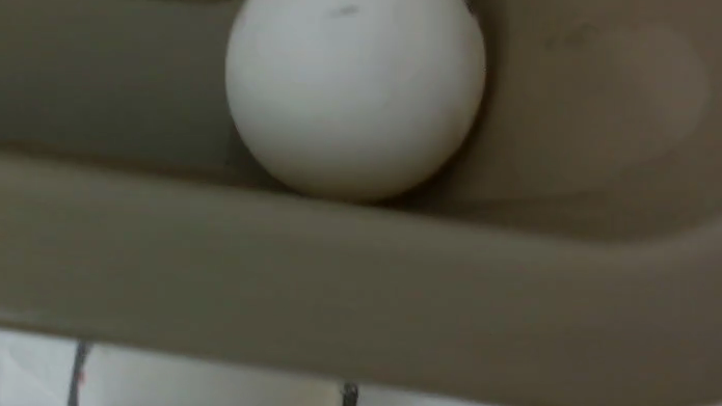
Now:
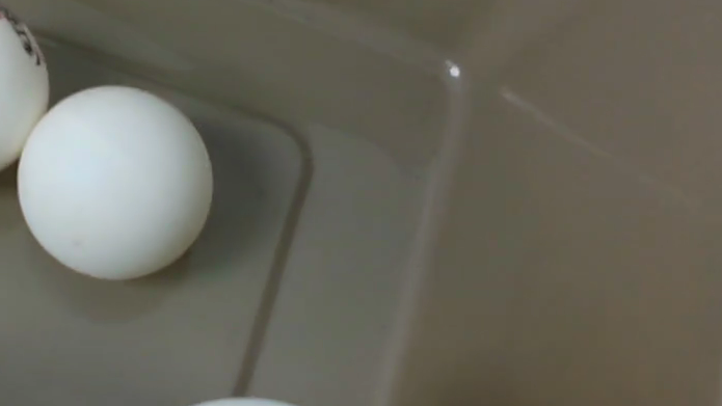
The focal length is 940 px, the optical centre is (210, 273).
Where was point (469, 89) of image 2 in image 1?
out of view
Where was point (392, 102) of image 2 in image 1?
out of view
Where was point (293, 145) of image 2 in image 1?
out of view
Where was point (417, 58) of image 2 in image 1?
out of view
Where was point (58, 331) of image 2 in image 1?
out of view
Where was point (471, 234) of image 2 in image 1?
out of view
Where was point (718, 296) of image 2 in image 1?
out of view
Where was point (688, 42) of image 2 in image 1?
out of view
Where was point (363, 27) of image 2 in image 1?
out of view
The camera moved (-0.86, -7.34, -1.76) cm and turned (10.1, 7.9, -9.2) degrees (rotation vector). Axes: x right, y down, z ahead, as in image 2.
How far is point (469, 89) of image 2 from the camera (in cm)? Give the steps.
Match in image 1: out of view, so can't triangulate
Estimated depth ≈ 23.6 cm
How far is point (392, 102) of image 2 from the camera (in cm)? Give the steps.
Match in image 1: out of view, so can't triangulate
Estimated depth ≈ 23.5 cm
